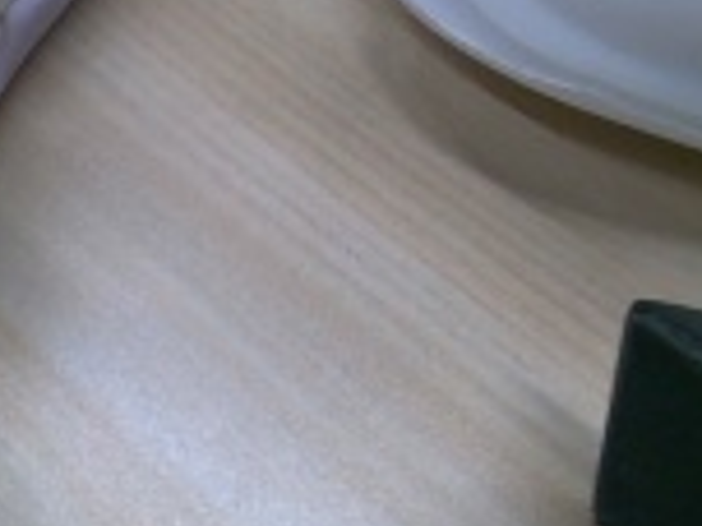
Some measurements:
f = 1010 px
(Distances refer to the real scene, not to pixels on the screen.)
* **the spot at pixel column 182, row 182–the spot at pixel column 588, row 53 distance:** 46 mm
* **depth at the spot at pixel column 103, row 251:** 112 mm
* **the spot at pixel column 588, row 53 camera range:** 117 mm
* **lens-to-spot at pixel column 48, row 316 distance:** 107 mm
